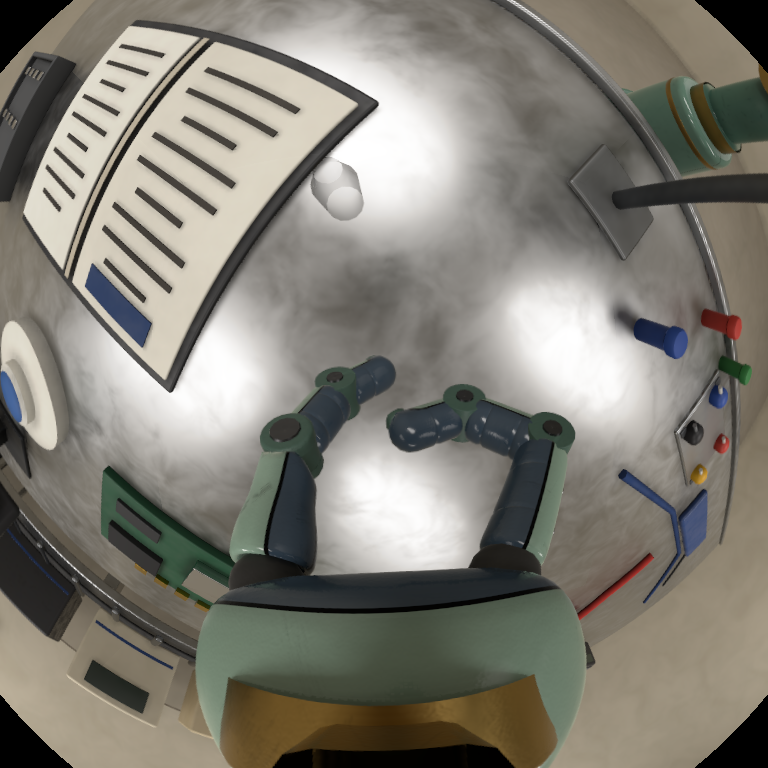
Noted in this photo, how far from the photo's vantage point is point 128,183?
166mm

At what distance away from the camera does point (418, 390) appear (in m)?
0.266

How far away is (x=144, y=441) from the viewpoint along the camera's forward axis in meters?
0.287

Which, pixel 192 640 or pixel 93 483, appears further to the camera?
pixel 192 640

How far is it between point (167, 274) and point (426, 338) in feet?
0.797

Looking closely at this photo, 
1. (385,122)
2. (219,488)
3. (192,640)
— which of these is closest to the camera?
(385,122)

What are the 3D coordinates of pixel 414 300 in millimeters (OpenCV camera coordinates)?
(25, -68, 236)

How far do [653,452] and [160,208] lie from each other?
0.674 metres

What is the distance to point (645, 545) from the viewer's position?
16.52 inches

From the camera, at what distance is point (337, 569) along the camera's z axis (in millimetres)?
369

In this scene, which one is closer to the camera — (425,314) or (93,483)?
(425,314)

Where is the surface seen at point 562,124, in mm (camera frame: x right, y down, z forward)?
(169, -245, 168)

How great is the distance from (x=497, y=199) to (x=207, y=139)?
0.843ft

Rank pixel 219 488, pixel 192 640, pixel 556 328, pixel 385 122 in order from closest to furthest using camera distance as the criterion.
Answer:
pixel 385 122
pixel 556 328
pixel 219 488
pixel 192 640

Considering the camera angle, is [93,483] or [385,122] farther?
[93,483]

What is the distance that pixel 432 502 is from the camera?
12.50 inches

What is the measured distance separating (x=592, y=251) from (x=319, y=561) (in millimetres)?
497

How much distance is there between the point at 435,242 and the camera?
0.218 m

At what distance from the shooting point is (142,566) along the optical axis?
36.2cm

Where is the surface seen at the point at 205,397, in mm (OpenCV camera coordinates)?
(-182, 14, 266)

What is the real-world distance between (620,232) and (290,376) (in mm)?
351

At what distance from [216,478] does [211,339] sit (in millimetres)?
171

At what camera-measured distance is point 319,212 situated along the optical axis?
0.207m
